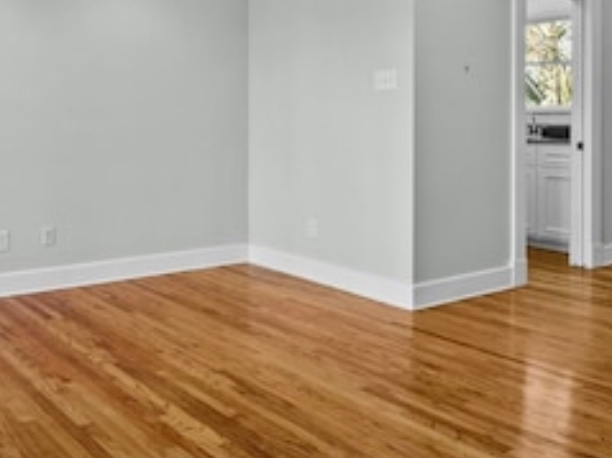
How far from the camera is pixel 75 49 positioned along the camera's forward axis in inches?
193

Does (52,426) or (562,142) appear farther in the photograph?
(562,142)

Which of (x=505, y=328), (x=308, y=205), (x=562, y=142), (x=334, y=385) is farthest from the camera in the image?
(x=562, y=142)

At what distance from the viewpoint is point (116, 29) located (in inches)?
200

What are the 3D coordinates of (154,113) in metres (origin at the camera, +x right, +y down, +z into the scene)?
(-1.13, -0.86, 5.40)

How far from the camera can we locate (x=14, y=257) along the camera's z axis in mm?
4828

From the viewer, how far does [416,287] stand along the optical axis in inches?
188

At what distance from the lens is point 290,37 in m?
5.49

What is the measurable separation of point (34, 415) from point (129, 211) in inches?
98.7

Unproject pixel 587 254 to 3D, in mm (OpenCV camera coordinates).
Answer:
(2060, 145, 6082)

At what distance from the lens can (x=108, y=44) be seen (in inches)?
199

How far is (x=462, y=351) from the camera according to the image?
4.06 meters

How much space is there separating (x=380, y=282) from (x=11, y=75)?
2.75m

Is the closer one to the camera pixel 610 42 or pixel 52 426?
pixel 52 426

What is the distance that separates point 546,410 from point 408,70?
213 cm

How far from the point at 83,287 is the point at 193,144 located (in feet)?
4.49

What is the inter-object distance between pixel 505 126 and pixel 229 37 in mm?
2145

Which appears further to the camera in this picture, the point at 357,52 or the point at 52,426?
the point at 357,52

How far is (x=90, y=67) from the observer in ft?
16.4

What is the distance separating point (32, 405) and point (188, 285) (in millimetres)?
2191

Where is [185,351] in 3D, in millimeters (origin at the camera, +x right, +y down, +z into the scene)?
(-627, 607, 3863)

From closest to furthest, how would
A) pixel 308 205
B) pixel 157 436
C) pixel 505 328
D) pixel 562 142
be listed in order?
pixel 157 436 < pixel 505 328 < pixel 308 205 < pixel 562 142

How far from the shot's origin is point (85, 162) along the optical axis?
16.7 feet
